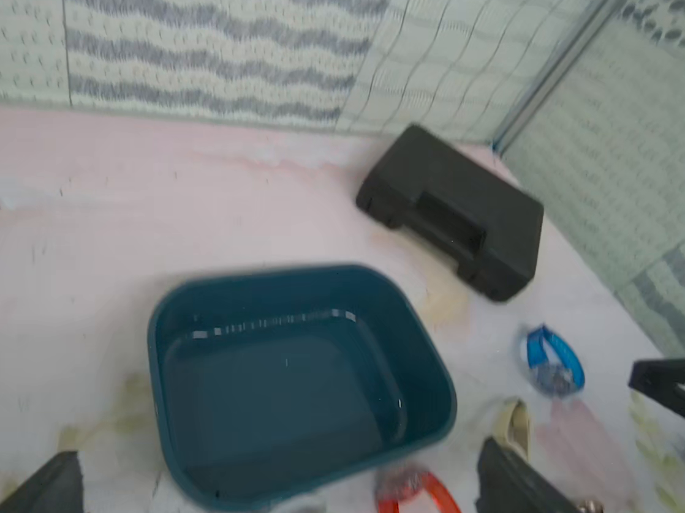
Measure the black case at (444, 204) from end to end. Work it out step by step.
True size ≈ 21.7 cm
Edges: (379, 160), (536, 265)
Size in pixels = √((536 − 379)² + (265 − 160)²) = 189 px
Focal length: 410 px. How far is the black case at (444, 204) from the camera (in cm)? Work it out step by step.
Distance from the camera = focal length × true size / size in pixels = 410 × 21.7 / 189 = 47.1 cm
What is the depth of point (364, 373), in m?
0.393
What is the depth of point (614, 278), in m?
0.698
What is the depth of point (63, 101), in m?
0.535
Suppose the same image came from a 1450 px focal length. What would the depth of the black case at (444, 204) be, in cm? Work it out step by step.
Distance from the camera = focal length × true size / size in pixels = 1450 × 21.7 / 189 = 166.5 cm
